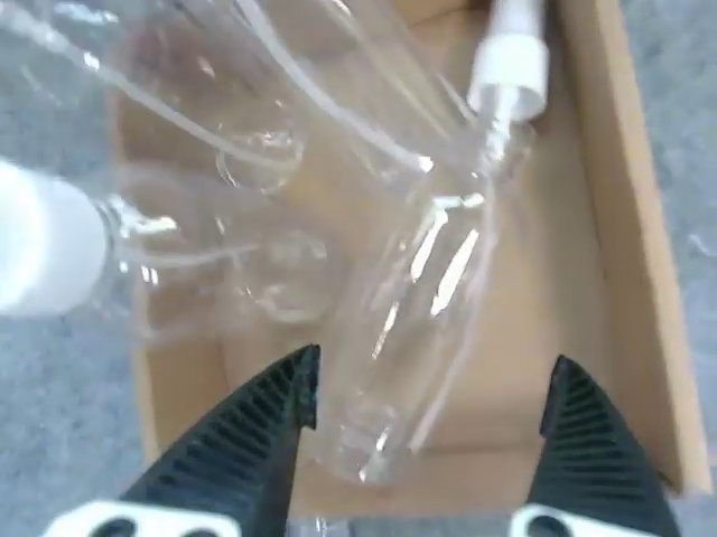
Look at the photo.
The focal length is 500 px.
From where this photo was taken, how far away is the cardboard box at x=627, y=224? Around 0.132 m.
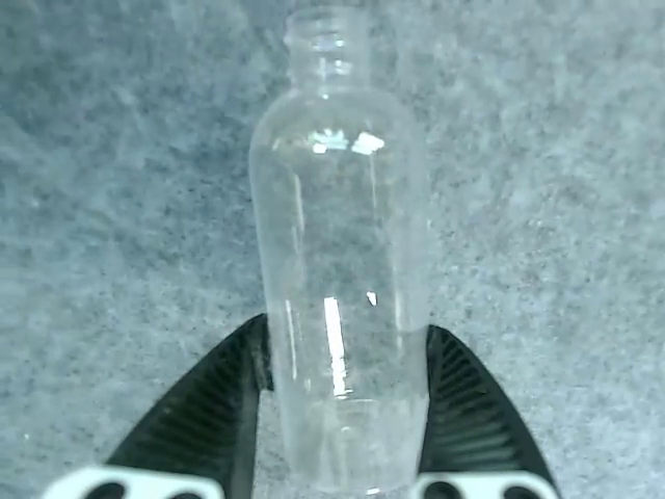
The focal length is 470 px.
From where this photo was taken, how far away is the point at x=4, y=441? Around 0.153 m.
